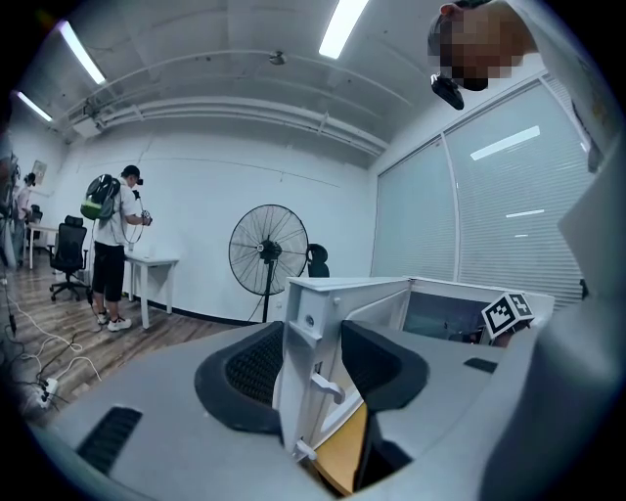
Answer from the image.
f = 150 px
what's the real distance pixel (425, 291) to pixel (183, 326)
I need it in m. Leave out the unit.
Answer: 2.11
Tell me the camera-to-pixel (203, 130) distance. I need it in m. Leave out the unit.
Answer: 1.54
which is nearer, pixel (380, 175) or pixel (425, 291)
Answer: pixel (425, 291)
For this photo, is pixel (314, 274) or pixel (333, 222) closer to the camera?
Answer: pixel (314, 274)
